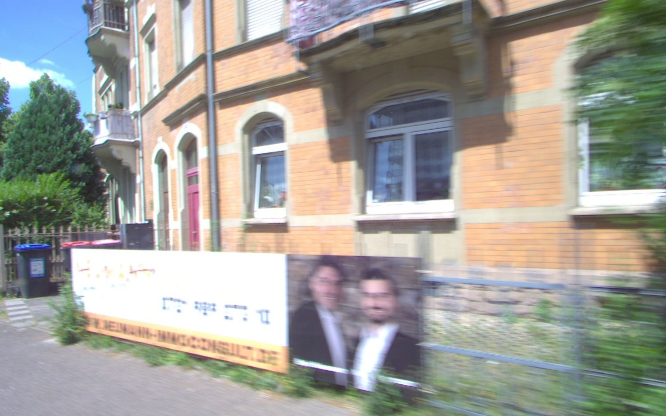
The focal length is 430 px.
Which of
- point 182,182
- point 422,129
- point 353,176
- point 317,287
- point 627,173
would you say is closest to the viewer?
point 627,173

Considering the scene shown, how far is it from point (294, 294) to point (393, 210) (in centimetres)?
394

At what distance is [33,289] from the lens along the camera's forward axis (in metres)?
8.95

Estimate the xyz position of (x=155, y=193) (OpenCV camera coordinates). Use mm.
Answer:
(-5259, -397, 13009)

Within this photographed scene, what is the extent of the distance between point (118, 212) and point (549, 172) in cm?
1694

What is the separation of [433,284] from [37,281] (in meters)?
9.12

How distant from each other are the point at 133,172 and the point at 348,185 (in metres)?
9.52

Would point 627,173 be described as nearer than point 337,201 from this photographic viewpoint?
Yes

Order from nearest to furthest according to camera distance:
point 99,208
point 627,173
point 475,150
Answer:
point 627,173 < point 475,150 < point 99,208

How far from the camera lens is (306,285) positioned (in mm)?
3573

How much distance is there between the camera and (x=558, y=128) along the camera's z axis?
567 cm

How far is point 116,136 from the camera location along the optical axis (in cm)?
1389

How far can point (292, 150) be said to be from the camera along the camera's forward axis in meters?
8.25

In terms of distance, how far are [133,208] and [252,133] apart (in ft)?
28.4

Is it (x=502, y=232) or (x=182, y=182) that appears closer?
(x=502, y=232)

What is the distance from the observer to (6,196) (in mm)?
11173

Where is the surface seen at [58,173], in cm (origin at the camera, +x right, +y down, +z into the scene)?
(-750, -89, 1208)

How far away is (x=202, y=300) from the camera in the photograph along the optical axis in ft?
14.0

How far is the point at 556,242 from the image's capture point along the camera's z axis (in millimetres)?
5658

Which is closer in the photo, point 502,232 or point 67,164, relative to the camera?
point 502,232

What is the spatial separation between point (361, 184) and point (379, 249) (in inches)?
44.7

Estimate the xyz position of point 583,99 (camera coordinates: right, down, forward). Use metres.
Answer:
(2.00, -0.83, 3.44)

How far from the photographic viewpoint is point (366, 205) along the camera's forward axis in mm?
7539
